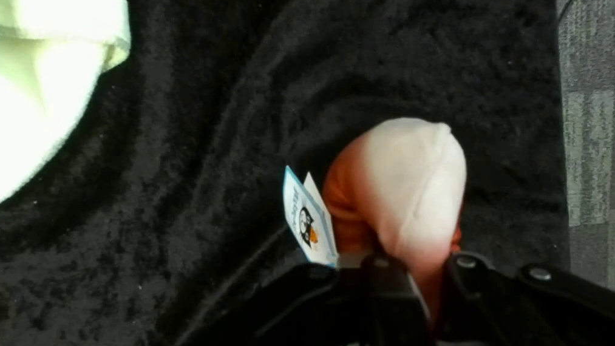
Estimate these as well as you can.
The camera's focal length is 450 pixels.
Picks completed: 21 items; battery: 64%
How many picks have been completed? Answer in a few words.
21 items

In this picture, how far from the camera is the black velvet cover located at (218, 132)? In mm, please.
241 mm.

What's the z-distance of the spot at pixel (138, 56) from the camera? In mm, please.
231 mm.

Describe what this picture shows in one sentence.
A dark gripper is at a soft orange and white object with a paper tag, on a black velvety cloth with a pale cloth in the upper left corner.

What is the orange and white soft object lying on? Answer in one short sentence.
It is lying on a black velvety cloth.

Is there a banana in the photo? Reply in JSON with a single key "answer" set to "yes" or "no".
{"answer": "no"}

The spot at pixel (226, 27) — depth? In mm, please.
229 mm.

